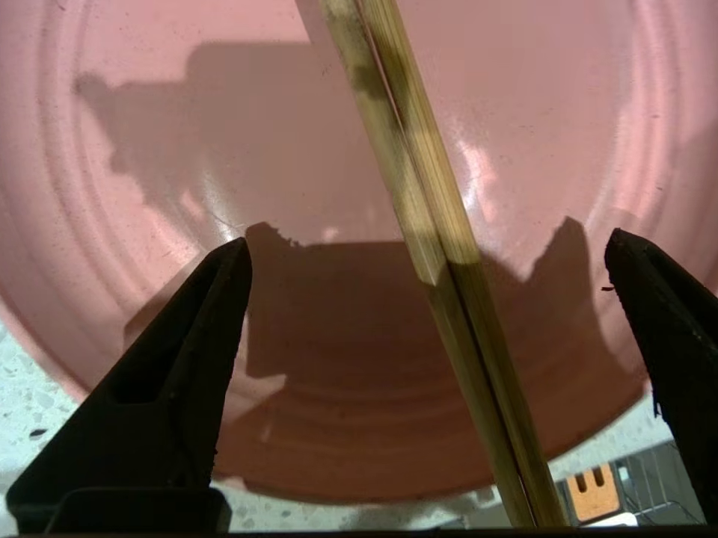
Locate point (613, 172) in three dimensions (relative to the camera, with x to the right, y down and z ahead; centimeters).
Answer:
(7.2, -2.7, 13.3)

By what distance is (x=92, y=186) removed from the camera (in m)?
0.132

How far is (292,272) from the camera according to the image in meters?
0.137

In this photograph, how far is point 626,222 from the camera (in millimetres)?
132

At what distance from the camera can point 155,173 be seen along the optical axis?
5.32 inches

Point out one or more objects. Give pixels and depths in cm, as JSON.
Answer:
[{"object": "ridged pink plate", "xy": [213, 149], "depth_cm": 13.5}]

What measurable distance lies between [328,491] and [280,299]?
51 millimetres

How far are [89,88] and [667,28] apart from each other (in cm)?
15.3

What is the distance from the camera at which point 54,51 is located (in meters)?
0.131

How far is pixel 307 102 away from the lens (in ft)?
0.437

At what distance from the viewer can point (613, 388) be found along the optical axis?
0.118 metres

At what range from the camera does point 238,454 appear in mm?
119

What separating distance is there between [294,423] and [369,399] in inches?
0.82

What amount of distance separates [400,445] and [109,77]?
0.401 feet

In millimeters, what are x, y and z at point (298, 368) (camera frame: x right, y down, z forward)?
(-17, 28, 135)
